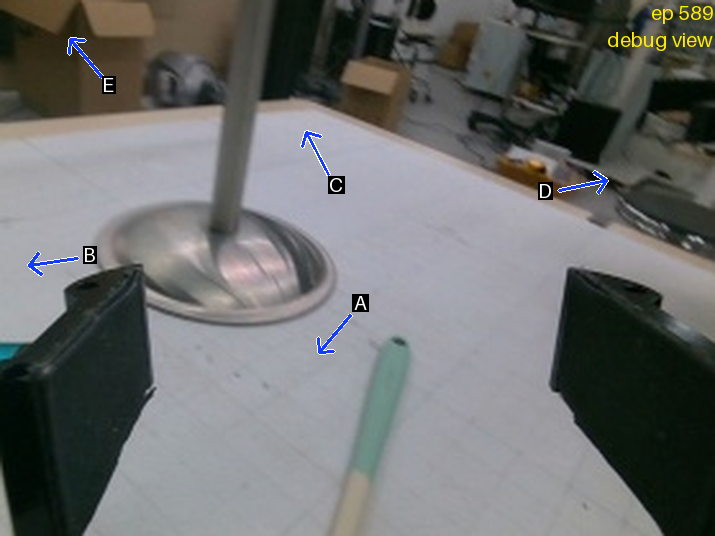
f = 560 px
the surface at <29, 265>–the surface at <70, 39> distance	210.7 cm
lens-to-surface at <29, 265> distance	28.8 cm
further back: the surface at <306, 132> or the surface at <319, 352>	the surface at <306, 132>
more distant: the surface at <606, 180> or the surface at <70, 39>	the surface at <606, 180>
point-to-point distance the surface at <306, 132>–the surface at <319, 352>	40.5 cm
